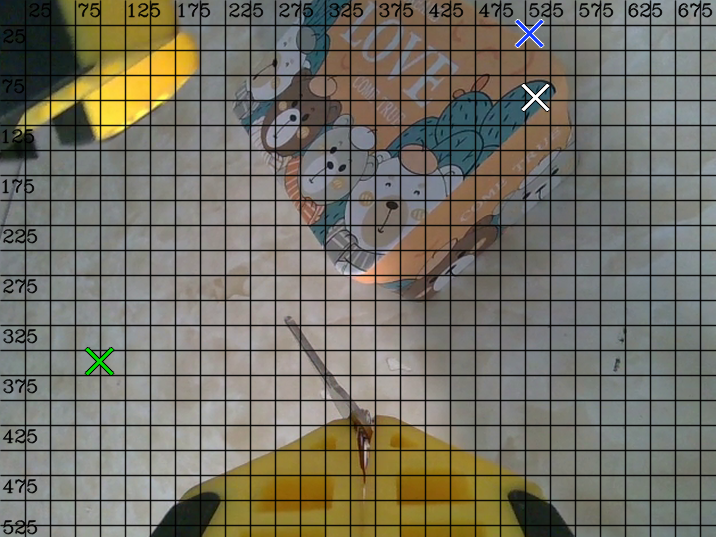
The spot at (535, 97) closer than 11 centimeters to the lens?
no
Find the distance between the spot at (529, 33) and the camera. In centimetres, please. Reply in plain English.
The camera depth at the spot at (529, 33) is 27.4 centimeters.
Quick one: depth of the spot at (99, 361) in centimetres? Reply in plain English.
The image puts the spot at (99, 361) at a depth of 43.0 centimeters.
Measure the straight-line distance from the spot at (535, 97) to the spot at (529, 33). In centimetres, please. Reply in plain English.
The vector from the spot at (535, 97) to the spot at (529, 33) has a length of 12.3 centimeters.
